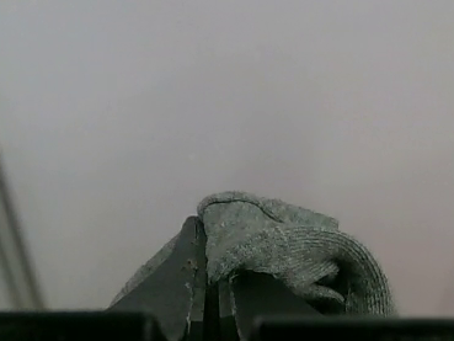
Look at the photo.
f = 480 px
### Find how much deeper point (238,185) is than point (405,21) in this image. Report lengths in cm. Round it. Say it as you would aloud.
Ten centimetres.

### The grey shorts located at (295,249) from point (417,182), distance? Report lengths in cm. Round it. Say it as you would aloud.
Thirty-seven centimetres.

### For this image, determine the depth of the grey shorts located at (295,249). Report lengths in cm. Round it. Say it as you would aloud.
Ten centimetres.

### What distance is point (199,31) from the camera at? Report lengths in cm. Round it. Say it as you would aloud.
Forty centimetres.

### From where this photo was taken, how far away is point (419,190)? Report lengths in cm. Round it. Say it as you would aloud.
Forty-four centimetres.

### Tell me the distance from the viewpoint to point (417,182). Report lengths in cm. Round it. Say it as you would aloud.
Forty-four centimetres.

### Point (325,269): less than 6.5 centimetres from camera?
No.

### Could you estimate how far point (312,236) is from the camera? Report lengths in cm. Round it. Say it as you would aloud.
Eleven centimetres.

